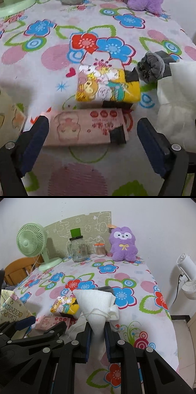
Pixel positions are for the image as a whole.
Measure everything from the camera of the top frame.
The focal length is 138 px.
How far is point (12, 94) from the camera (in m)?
0.17
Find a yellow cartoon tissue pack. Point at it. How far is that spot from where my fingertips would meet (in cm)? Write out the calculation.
Where the fingertips would meet: at (91, 117), depth: about 13.1 cm
Yellow cartoon tissue pack: at (108, 86), depth: about 15.0 cm
Forward = object depth - fingertip depth = 15.0 - 13.1 = 1.9 cm
Right of the fingertips: about 1.8 cm
Down from the fingertips: about -2.9 cm
Distance = sqrt(forward^2 + right^2 + down^2) = sqrt(1.9^2 + 1.8^2 + (-2.9)^2) = 3.9 cm
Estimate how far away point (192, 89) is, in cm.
9.6
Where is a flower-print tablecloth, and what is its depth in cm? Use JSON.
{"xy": [50, 68], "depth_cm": 20.0}
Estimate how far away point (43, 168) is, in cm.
11.2
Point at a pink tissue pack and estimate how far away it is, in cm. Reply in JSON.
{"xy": [86, 126], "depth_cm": 13.6}
